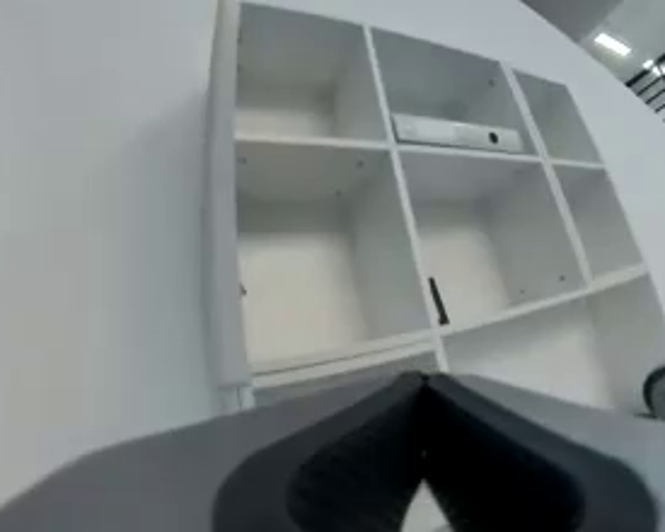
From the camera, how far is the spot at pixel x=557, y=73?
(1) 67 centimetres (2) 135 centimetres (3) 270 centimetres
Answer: (2)
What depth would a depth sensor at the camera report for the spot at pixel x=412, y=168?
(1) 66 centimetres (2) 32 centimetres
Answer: (1)
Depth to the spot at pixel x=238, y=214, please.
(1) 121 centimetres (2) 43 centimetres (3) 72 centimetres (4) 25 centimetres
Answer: (3)
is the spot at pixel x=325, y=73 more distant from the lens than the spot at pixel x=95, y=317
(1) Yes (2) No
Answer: (1)
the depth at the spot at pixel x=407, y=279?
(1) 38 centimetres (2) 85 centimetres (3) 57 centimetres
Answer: (3)
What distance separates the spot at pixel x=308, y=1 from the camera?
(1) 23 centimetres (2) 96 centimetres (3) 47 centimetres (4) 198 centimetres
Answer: (2)
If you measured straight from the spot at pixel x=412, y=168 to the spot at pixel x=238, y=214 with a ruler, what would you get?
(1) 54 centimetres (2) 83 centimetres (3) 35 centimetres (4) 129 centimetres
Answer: (3)
